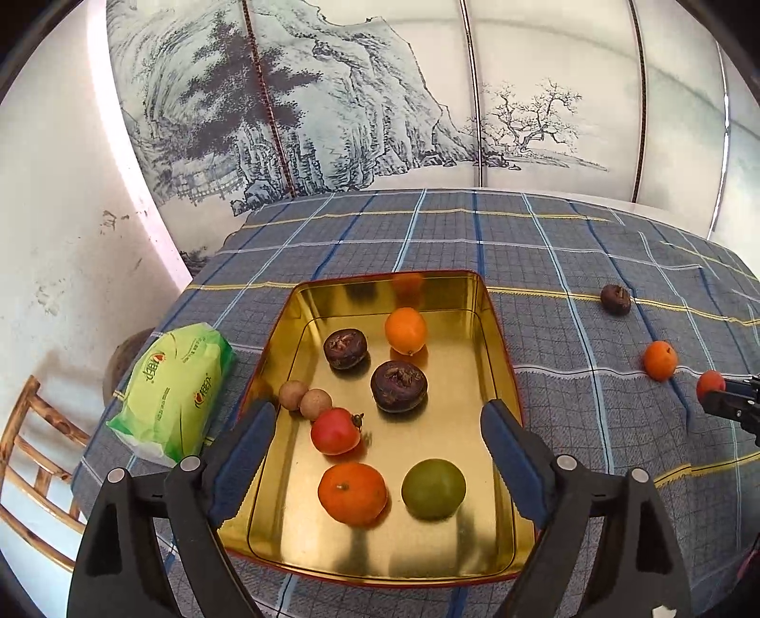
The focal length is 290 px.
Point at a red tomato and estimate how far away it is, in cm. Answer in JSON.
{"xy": [336, 432], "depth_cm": 18.1}
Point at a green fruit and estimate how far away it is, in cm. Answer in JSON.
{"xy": [433, 487], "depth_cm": 13.9}
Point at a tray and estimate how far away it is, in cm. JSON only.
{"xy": [280, 526], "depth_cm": 15.6}
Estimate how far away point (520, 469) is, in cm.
7.2
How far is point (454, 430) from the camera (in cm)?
19.7
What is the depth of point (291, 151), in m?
0.62
